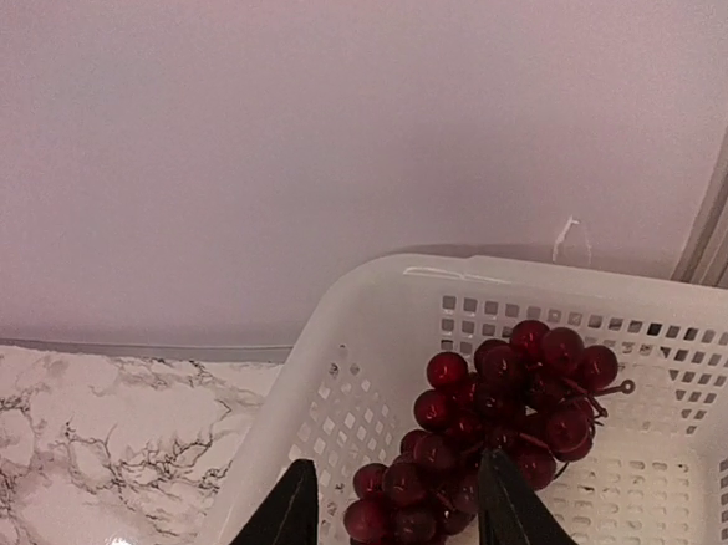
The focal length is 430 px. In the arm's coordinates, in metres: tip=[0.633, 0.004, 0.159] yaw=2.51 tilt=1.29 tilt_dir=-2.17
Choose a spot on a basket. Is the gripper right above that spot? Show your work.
Basket: at (687, 478)
Going straight down, the gripper lands at: (408, 524)
Offset right in the picture ≈ 0.162 m
Offset up in the picture ≈ 0.017 m
Picture right, in the arm's axes = (cos(yaw), sin(yaw)) = (cos(2.51), sin(2.51)) = (-0.807, 0.590)
Picture up, in the arm's axes = (-sin(yaw), cos(yaw)) = (-0.590, -0.807)
Move = offset right * picture right + offset up * picture up = 0.162 * (-0.807, 0.590) + 0.017 * (-0.590, -0.807) = (-0.141, 0.082) m
New position = tip + move = (0.633, 0.004) + (-0.141, 0.082) = (0.492, 0.086) m
Length of the move = sqrt((-0.141)^2 + 0.082^2) = 0.163 m
Lined up (within 0.02 m)? 0.163 >= 0.02, so no
